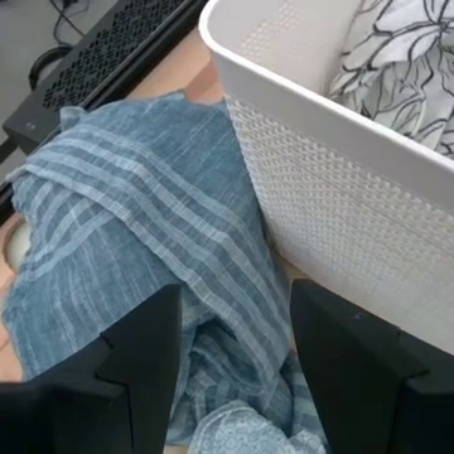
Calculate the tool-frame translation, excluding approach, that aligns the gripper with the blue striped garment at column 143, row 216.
4.6 cm to the left, 2.0 cm down
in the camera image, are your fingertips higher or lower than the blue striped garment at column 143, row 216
lower
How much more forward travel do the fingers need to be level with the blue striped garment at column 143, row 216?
around 13.8 cm
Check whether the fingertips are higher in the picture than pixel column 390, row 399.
yes
